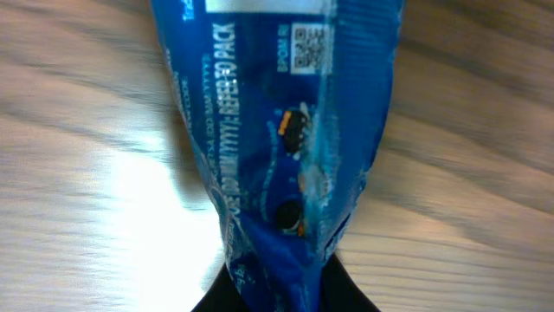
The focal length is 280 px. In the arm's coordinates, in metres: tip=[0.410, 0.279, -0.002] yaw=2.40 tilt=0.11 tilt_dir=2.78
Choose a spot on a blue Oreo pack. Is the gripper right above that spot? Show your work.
Blue Oreo pack: at (280, 63)
Where the gripper would land: (272, 249)
Error right in the picture ≈ 0.000 m
Error up in the picture ≈ 0.064 m
Picture right, in the arm's axes = (cos(yaw), sin(yaw)) = (cos(2.40), sin(2.40)) = (-0.737, 0.675)
Picture up, in the arm's axes = (-sin(yaw), cos(yaw)) = (-0.675, -0.737)
Move = error right * picture right + error up * picture up = 0.000 * (-0.737, 0.675) + 0.064 * (-0.675, -0.737) = (-0.043, -0.047) m
New position = tip + move = (0.410, 0.279) + (-0.043, -0.047) = (0.367, 0.232) m
Length of the move = sqrt((-0.043)^2 + (-0.047)^2) = 0.064 m
Lined up (within 0.02 m)? 0.064 >= 0.02, so no
